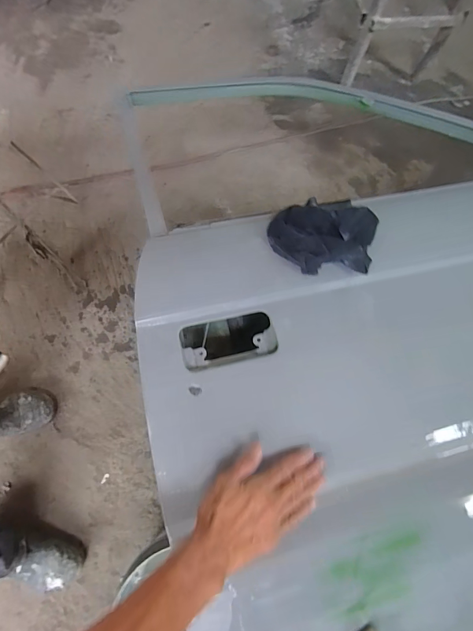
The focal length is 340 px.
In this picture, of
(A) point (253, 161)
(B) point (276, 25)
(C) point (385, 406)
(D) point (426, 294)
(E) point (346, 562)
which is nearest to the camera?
(E) point (346, 562)

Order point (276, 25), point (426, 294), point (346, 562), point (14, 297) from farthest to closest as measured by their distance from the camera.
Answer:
point (276, 25) → point (14, 297) → point (426, 294) → point (346, 562)

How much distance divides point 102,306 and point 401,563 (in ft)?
3.292

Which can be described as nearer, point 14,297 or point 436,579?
point 436,579

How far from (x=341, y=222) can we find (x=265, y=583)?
0.501 m

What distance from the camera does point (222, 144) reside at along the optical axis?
4.457 ft

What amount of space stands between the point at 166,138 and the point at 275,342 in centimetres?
118.4

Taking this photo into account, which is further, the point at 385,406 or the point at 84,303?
the point at 84,303

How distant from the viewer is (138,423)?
3.341 ft

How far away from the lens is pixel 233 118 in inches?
55.81

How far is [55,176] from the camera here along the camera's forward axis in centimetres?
122.5

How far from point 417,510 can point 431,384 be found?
17.3cm

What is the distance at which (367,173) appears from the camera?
1.398m

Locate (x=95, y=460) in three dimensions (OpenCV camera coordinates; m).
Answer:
(-0.406, 0.416, 0.981)

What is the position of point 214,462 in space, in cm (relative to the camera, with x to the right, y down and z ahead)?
(-2.9, 19.4, 45.2)

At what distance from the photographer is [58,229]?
1211mm

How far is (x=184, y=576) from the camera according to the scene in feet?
1.098

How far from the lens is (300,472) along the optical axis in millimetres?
438

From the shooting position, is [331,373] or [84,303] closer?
[331,373]

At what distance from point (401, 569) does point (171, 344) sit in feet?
1.374

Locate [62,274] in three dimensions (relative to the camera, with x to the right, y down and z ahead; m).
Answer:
(-0.577, -0.137, 1.132)

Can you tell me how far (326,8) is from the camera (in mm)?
1715

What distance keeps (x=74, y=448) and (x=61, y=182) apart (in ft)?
2.978
